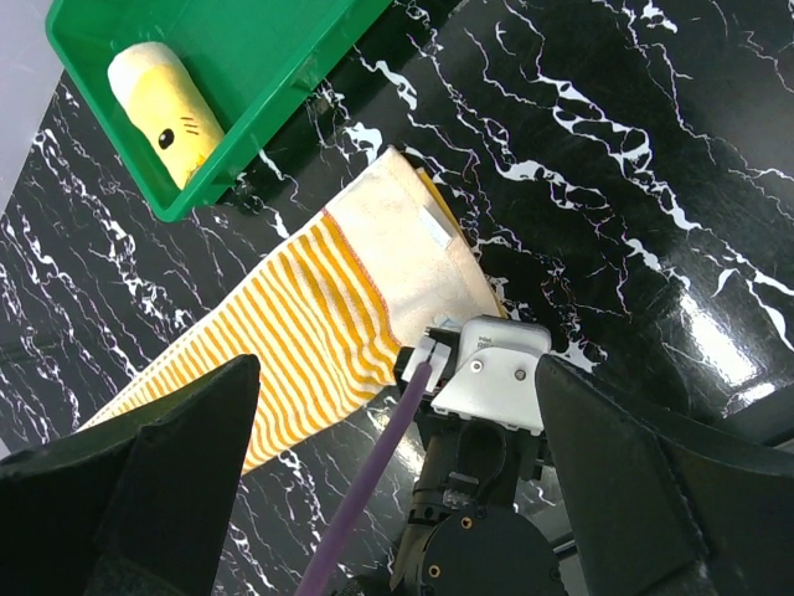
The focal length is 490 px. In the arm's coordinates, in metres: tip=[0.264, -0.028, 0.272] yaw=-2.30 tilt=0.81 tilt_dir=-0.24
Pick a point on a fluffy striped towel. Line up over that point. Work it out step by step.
Fluffy striped towel: pixel (381, 267)
Where the gripper would land: (548, 274)
Gap right in the picture ≈ -0.141 m
Gap up in the picture ≈ 0.002 m
Picture right, in the arm's axes = (cos(yaw), sin(yaw)) = (cos(-2.30), sin(-2.30)) = (-0.666, -0.746)
Picture up, in the arm's axes = (-sin(yaw), cos(yaw)) = (0.746, -0.666)
Move = gap right × picture right + gap up × picture up = -0.141 × (-0.666, -0.746) + 0.002 × (0.746, -0.666) = (0.095, 0.104) m
Target = tip + move = (0.264, -0.028) + (0.095, 0.104) = (0.359, 0.076) m
Length of the move = √(0.095² + 0.104²) = 0.141 m
Lined up before the move (within 0.02 m)? 0.141 ≥ 0.02, so no
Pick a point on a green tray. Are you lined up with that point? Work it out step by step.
Green tray: pixel (257, 56)
Where the gripper would land: (548, 274)
Gap right in the picture ≈ -0.269 m
Gap up in the picture ≈ 0.195 m
Picture right, in the arm's axes = (cos(yaw), sin(yaw)) = (cos(-2.30), sin(-2.30)) = (-0.666, -0.746)
Picture up, in the arm's axes = (-sin(yaw), cos(yaw)) = (0.746, -0.666)
Move = gap right × picture right + gap up × picture up = -0.269 × (-0.666, -0.746) + 0.195 × (0.746, -0.666) = (0.325, 0.071) m
Target = tip + move = (0.264, -0.028) + (0.325, 0.071) = (0.589, 0.043) m
Length of the move = √(0.325² + 0.071²) = 0.333 m
Lined up (within 0.02 m)? 0.333 ≥ 0.02, so no
